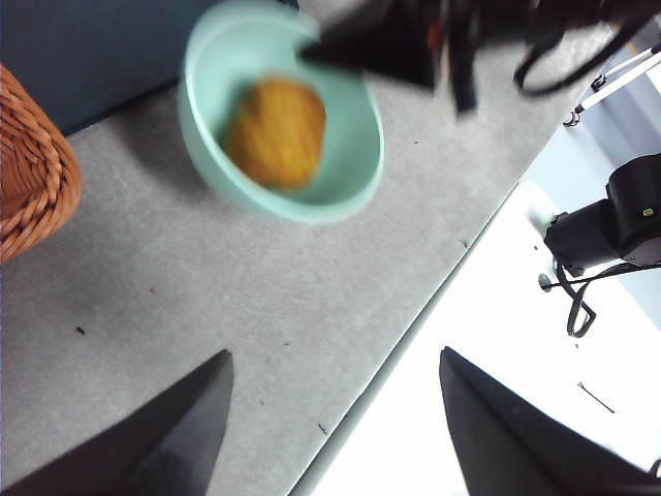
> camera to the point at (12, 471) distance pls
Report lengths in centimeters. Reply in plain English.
Roughly 22.4 centimeters.
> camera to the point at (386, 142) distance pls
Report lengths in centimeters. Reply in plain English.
Roughly 42.9 centimeters.
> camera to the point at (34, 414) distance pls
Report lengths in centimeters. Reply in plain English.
Roughly 23.5 centimeters.
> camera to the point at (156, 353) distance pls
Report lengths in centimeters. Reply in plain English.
Roughly 27.3 centimeters.
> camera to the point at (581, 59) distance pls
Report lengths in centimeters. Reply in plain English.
Roughly 69.7 centimeters.
